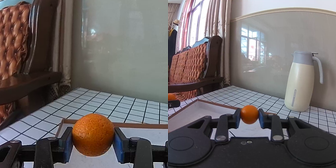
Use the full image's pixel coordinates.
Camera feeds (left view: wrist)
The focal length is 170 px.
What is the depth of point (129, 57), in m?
0.668
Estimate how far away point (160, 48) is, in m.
0.613
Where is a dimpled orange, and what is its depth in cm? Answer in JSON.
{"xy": [93, 134], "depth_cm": 12.5}
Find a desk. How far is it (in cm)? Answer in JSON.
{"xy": [116, 105], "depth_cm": 56.9}
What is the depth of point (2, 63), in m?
0.606
